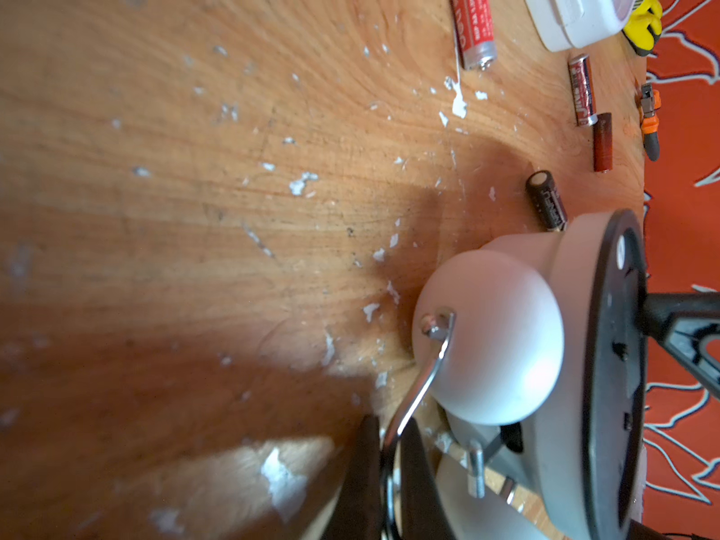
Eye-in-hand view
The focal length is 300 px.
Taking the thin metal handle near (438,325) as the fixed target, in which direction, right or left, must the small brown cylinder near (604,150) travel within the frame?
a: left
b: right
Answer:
a
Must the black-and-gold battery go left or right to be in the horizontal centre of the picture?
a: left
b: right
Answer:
a
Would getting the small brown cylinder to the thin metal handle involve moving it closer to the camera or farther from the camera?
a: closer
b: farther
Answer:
a
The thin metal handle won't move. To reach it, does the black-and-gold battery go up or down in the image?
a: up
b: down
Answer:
b
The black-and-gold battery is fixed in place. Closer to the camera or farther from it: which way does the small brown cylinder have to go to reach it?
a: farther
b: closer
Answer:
b
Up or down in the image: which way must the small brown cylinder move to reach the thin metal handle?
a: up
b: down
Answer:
b
